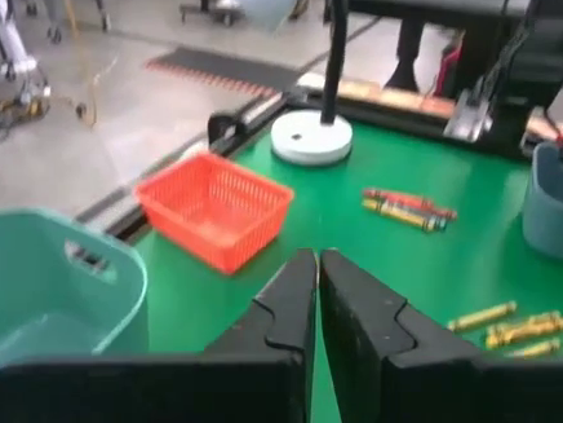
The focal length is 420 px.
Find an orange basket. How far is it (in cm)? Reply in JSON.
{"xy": [214, 207], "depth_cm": 53.5}
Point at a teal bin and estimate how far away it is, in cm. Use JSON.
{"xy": [36, 305], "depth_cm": 38.5}
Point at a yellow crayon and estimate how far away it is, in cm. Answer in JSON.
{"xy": [470, 321], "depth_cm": 39.3}
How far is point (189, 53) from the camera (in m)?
3.608
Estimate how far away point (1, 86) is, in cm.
296.5
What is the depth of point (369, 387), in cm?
6.6
